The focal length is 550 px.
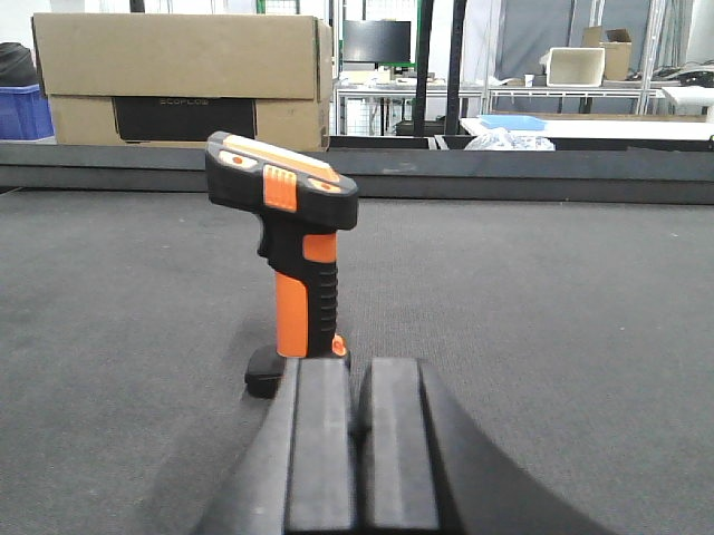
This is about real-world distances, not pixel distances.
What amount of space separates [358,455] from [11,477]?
0.33 meters

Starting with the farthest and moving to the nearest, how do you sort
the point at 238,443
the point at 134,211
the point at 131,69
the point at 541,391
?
the point at 131,69, the point at 134,211, the point at 541,391, the point at 238,443

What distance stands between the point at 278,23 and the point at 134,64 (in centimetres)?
25.7

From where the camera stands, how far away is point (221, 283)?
0.61 m

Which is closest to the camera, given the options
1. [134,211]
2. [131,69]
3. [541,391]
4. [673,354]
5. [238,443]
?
[238,443]

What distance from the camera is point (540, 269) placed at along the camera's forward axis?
25.87 inches

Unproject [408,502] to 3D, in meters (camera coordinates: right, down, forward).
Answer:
(0.006, 0.032, 0.071)

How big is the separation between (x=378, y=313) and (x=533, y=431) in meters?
0.20

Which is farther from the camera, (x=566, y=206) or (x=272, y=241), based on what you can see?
(x=566, y=206)

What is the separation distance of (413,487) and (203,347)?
1.430 feet

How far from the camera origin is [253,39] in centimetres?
94.1

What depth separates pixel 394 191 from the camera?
0.97 meters

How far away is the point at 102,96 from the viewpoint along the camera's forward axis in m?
0.98

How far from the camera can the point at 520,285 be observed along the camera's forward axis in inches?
24.06

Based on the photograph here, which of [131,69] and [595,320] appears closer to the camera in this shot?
[595,320]

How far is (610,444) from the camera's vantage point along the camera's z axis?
36.6 cm

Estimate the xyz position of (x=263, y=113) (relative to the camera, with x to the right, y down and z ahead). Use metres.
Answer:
(-0.171, -0.245, 0.988)

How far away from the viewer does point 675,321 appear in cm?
53.2

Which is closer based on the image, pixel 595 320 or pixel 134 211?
pixel 595 320

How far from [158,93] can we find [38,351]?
2.029 feet

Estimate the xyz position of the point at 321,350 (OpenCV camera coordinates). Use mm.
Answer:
(-28, 76, 415)

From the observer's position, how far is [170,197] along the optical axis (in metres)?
0.97

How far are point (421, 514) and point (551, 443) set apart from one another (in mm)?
334
